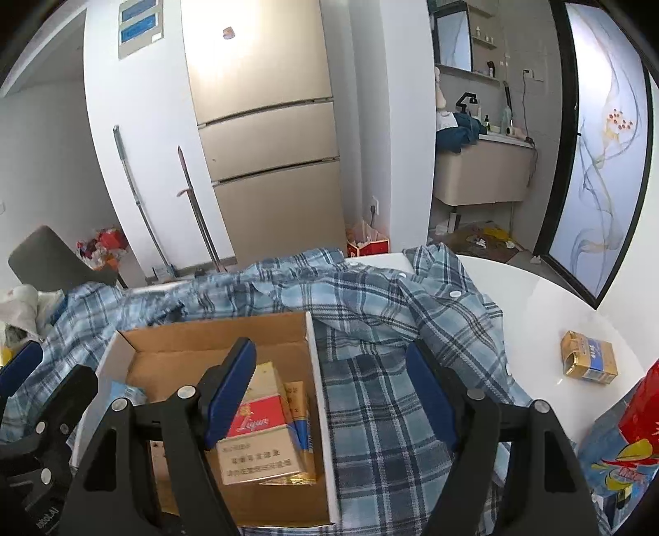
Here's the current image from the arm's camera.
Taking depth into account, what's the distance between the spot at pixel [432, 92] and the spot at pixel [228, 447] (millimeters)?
1292

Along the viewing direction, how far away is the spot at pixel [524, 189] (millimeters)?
1213

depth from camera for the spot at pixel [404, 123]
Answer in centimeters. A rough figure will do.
94

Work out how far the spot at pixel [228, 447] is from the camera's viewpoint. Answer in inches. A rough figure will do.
5

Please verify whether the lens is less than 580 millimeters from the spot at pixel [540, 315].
Yes.

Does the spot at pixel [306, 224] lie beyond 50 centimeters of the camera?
Yes.

